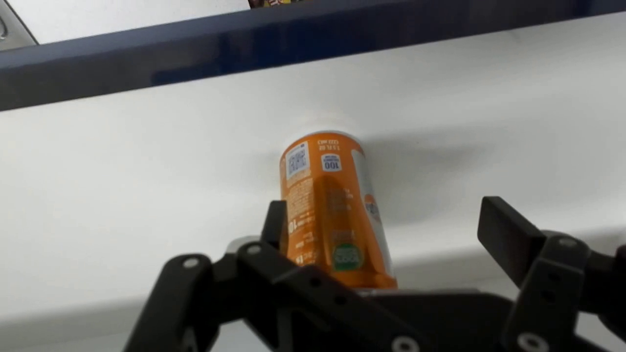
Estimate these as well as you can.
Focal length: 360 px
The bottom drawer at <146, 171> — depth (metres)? Around 0.229 m.
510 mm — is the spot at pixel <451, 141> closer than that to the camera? yes
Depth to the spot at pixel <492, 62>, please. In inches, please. Approximately 7.7 in.
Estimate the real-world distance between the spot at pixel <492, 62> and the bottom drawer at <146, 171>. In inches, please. I get 8.5 in.
